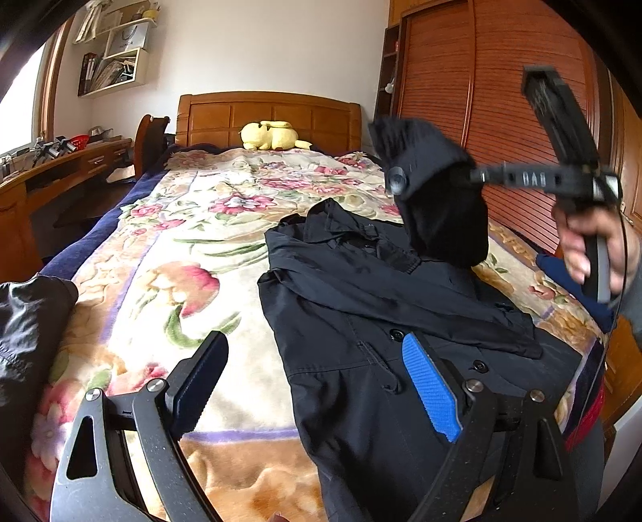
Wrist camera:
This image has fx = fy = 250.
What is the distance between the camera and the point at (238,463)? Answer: 0.148 m
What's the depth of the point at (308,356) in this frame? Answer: 0.253 m
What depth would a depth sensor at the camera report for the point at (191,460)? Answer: 0.137 m
